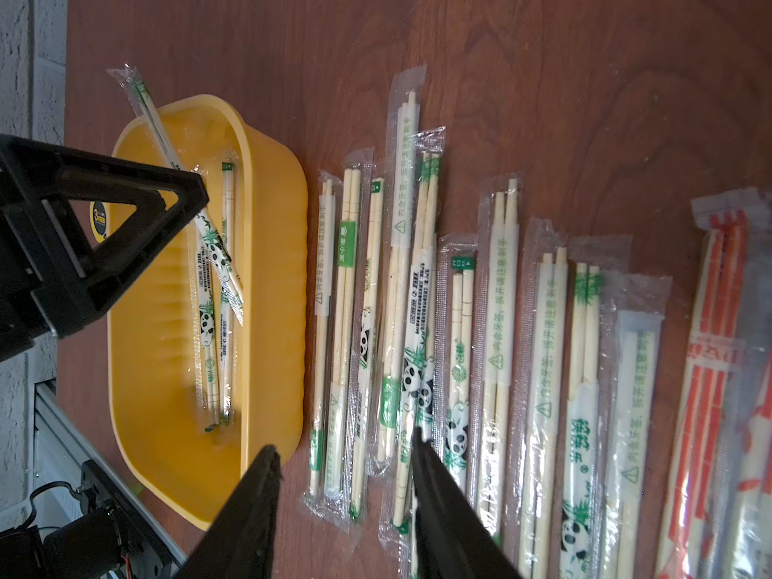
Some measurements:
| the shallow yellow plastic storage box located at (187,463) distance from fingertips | 0.23 m |
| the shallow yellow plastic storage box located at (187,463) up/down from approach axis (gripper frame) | down: 0.15 m |
